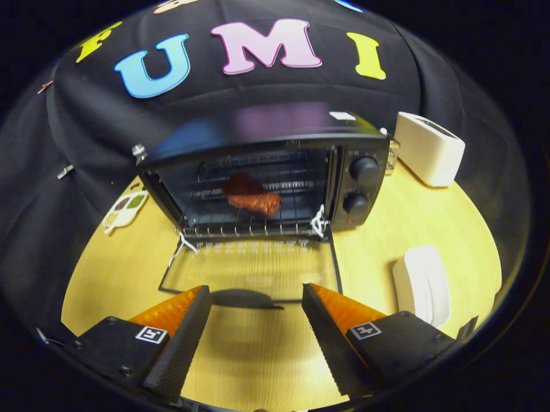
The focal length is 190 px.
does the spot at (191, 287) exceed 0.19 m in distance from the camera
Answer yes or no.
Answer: yes
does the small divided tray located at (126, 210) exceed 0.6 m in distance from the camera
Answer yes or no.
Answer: no
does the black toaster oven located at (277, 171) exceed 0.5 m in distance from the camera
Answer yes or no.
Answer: no
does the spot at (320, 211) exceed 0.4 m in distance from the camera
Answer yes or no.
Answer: no
